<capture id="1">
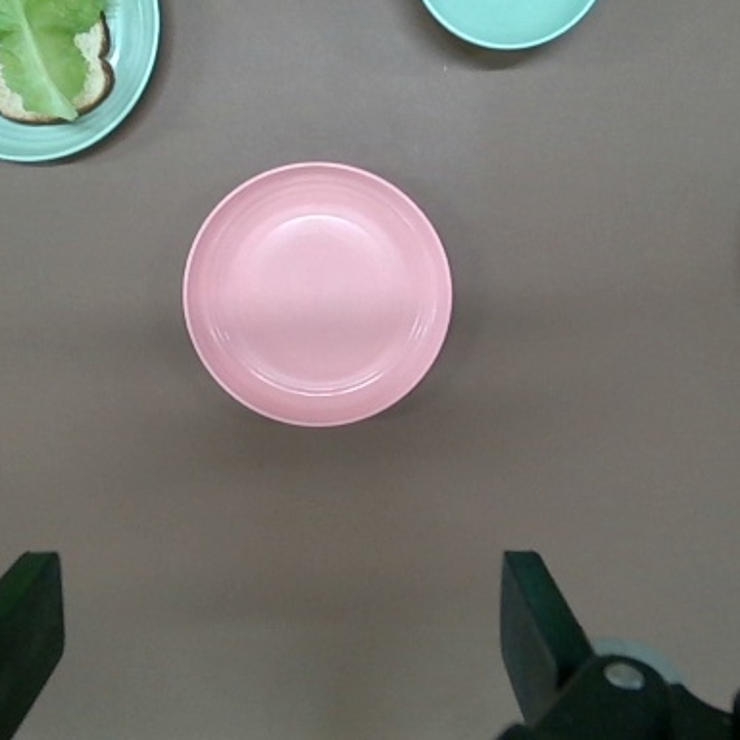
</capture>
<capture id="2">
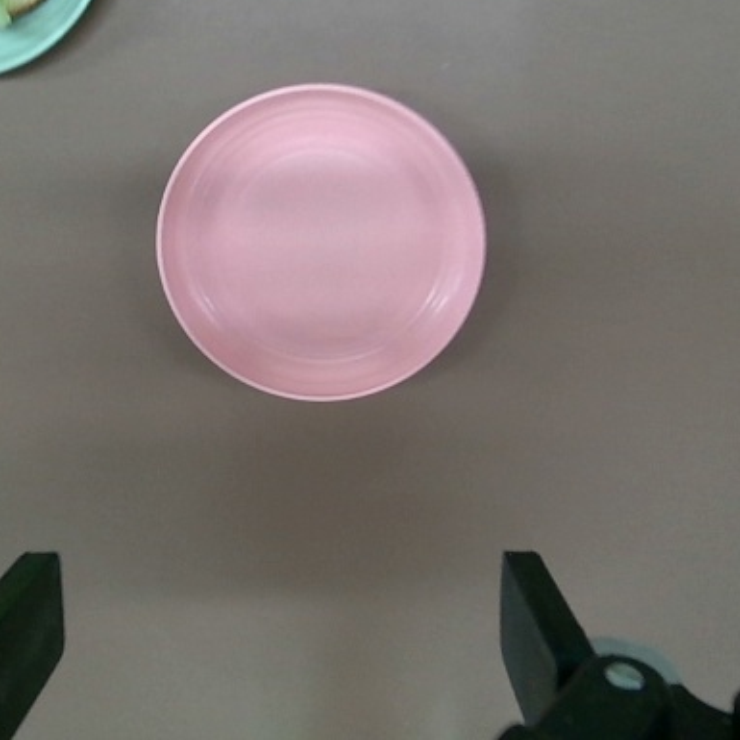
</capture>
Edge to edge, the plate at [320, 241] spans 0.20 meters.
